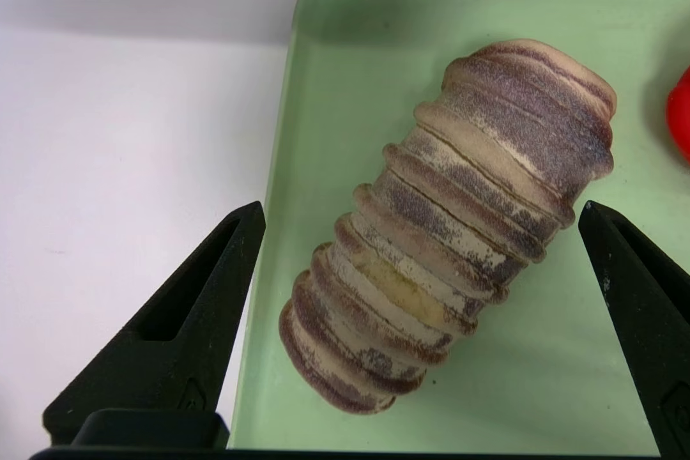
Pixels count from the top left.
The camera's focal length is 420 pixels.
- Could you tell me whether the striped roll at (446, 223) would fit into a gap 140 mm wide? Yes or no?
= yes
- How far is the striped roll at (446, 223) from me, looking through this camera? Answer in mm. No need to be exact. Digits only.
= 137
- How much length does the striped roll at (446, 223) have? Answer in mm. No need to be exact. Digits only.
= 149
